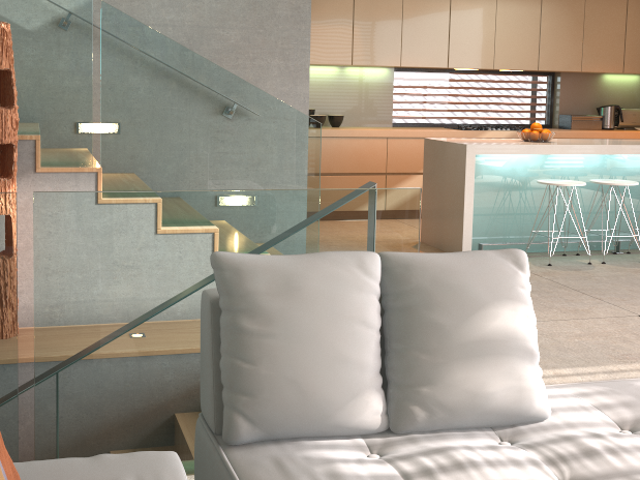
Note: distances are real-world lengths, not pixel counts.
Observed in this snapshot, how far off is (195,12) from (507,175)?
284 centimetres

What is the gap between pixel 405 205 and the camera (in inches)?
128

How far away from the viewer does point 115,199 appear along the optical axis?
2937 mm

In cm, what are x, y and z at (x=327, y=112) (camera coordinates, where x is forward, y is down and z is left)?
(947, -133, -7)

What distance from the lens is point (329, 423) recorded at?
2.47 meters

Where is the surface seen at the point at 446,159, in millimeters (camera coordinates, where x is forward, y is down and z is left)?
(7436, -654, -1024)

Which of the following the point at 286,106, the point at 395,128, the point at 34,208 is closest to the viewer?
the point at 34,208

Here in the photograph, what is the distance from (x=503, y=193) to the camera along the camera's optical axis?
7.44m

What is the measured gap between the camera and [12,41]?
4.72 meters

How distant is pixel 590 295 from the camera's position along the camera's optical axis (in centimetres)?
610

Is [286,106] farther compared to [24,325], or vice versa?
[286,106]

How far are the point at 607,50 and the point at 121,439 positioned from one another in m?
8.25

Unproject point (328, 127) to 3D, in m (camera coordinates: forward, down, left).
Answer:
(9.23, -1.14, -0.08)

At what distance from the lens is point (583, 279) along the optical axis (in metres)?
6.58

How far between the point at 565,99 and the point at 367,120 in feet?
7.77

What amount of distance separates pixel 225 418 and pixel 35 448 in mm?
923

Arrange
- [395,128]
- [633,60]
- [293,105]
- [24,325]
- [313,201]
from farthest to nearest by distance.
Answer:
[633,60]
[395,128]
[293,105]
[24,325]
[313,201]

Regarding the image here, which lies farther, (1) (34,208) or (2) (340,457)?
(1) (34,208)

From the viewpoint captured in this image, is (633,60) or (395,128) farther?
(633,60)

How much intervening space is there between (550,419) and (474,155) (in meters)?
4.60

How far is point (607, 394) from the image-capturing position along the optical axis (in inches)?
115

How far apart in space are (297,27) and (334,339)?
445cm

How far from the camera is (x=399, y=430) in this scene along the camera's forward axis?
255 cm
